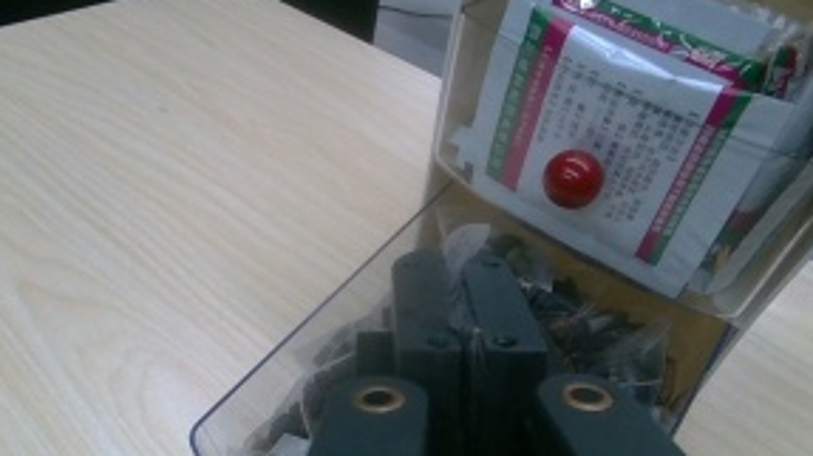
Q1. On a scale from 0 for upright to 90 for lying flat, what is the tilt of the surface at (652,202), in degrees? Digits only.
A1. 1

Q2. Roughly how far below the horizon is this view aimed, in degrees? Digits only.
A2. 41

